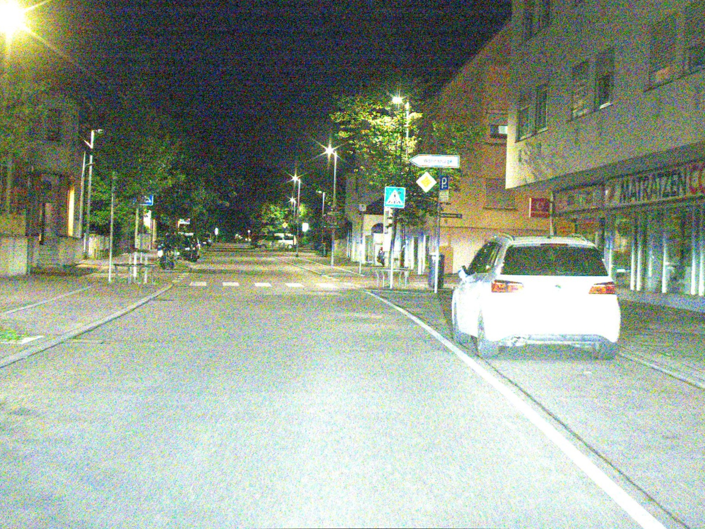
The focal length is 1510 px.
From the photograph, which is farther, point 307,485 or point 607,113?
point 607,113

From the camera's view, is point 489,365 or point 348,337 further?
point 348,337

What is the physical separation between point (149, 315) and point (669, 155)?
11.0 meters

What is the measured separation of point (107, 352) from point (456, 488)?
11.0 m

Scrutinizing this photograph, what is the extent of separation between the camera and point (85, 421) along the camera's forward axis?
12.6 meters

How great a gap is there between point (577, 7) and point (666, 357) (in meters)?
21.5

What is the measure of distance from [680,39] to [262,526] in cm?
2388

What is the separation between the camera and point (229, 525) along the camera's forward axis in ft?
27.2

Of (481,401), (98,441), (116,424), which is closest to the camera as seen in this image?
(98,441)

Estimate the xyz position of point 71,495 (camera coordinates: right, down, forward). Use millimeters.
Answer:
(-1686, 1378, 9087)

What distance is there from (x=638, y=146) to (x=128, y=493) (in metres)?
25.2

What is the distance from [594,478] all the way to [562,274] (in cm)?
881

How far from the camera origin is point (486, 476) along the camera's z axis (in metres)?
9.93

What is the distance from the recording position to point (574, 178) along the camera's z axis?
1560 inches

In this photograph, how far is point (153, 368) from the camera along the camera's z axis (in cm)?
1780

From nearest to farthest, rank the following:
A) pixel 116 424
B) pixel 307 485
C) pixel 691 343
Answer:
pixel 307 485 < pixel 116 424 < pixel 691 343

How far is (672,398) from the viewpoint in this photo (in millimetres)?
14824

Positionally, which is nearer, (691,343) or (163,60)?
(691,343)

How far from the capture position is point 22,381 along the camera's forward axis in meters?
16.1

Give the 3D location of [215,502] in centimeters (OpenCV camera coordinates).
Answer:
(-81, 140, 893)

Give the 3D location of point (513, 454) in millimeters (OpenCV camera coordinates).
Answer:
(1169, 1371, 10970)

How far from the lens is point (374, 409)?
45.0ft

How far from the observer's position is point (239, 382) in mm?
16205
